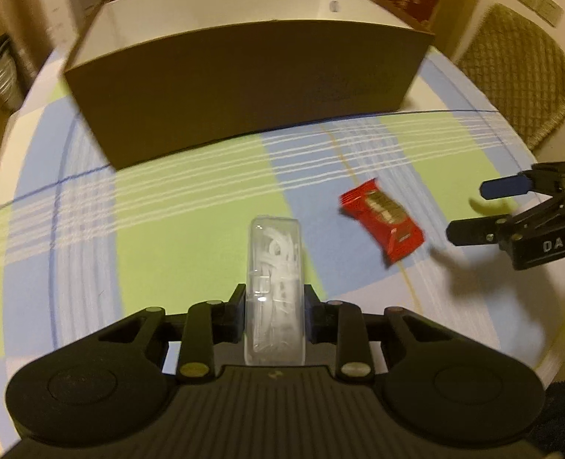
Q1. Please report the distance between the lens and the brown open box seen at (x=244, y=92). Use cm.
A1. Maybe 20.9 centimeters.

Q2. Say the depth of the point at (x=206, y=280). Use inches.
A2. 7.6 inches or so.

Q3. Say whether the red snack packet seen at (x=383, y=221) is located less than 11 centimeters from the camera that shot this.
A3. no

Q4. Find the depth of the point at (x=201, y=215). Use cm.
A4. Its depth is about 21.6 centimeters.

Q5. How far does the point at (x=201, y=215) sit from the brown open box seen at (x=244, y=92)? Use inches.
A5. Just about 4.3 inches.

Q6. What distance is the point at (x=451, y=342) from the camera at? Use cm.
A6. Its depth is about 6.4 centimeters.

